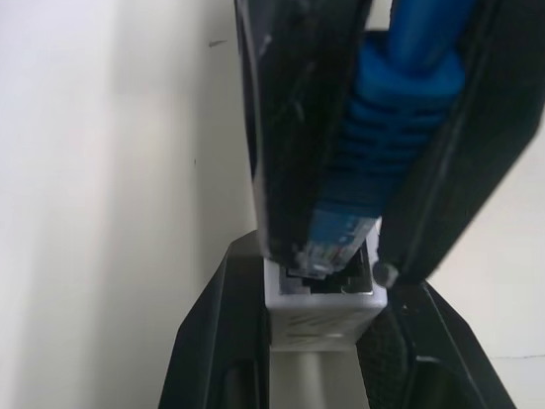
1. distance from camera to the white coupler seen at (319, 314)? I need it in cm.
6.8 cm.
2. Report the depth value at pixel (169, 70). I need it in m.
0.137 m.
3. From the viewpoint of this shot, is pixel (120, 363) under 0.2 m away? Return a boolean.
True
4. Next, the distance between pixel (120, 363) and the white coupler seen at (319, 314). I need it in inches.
2.3 in.
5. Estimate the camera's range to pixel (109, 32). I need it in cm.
14.3 cm.
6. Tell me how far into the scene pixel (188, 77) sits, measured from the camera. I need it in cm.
13.6 cm.
